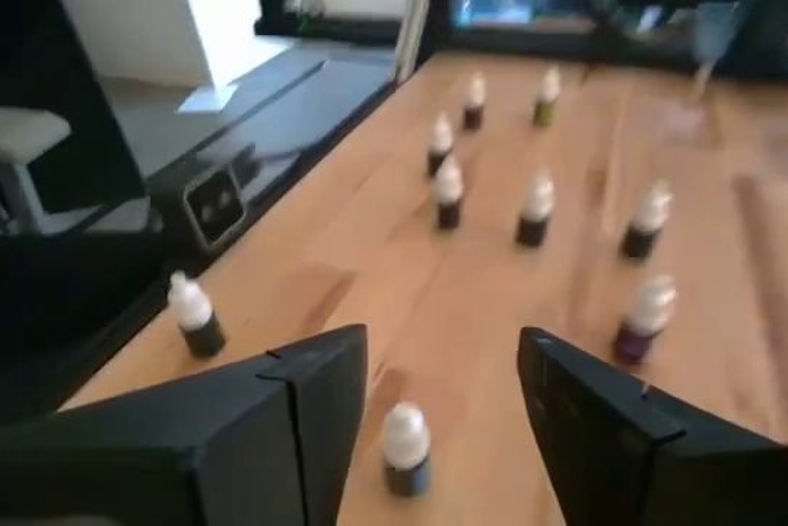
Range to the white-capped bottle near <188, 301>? About 22.5 cm.
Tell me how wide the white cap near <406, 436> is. About 1.7 cm.
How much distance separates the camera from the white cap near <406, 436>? About 17.2 cm.
